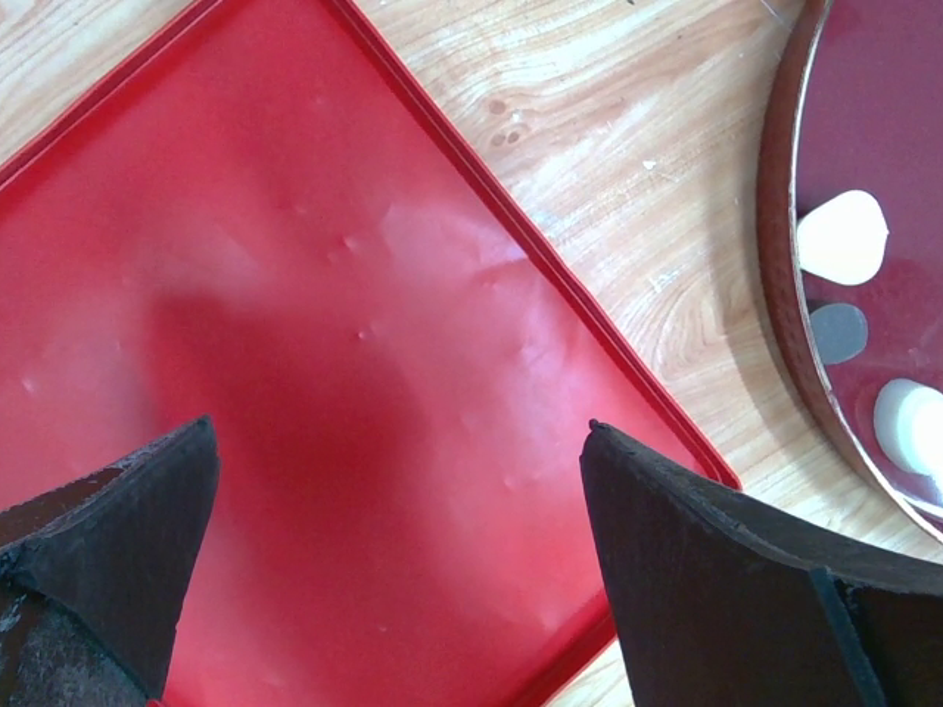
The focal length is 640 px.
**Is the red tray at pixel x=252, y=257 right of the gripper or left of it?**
Confirmed: left.

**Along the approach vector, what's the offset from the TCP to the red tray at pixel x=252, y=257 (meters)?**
0.073 m or so.

